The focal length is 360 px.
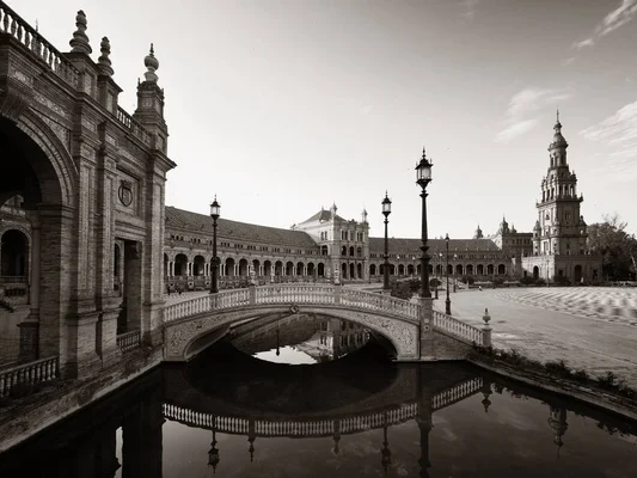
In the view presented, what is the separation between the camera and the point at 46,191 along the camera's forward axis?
31.3 ft

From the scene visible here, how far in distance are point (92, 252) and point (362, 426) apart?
9.32m

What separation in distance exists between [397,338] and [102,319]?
1112 cm

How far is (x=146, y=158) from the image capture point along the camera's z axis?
14.2 meters

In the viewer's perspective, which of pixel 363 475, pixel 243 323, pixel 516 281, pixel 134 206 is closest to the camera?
pixel 363 475

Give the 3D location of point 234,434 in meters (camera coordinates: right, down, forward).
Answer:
(-2.24, 5.20, 9.42)

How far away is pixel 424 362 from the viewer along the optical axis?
1492cm

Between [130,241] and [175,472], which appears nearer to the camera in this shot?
[175,472]

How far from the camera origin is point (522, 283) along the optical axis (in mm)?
73456

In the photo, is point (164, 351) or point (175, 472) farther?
point (164, 351)

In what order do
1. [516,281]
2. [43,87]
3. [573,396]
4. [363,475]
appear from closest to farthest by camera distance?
[363,475] → [43,87] → [573,396] → [516,281]

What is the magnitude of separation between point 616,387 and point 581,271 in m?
87.4

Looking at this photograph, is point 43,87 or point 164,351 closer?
point 43,87

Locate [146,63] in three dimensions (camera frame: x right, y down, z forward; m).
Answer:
(-7.15, -7.25, 14.61)

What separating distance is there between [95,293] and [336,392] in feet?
27.9

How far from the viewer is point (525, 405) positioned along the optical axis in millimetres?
10865

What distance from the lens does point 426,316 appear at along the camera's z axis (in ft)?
49.0

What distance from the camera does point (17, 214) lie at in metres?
25.5

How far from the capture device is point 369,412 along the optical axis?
10.6 m

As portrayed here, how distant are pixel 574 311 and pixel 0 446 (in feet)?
113

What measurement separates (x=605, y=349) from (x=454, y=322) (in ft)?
20.8

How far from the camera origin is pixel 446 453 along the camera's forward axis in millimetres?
8324

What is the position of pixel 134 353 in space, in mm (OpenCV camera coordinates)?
(-6598, 4088, 12597)
